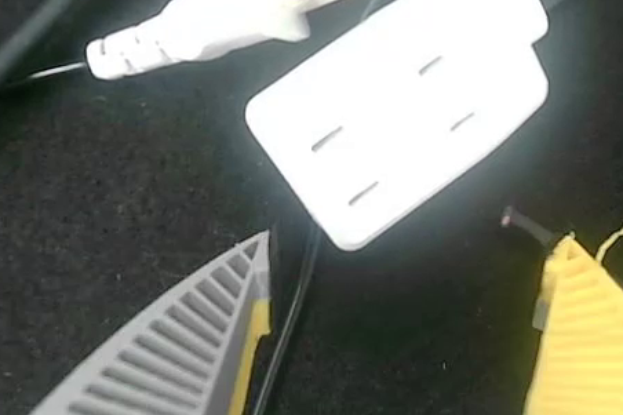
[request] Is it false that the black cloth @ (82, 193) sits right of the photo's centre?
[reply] Yes
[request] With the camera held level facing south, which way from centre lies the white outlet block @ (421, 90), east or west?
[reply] West
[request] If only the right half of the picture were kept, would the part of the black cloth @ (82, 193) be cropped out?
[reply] Yes
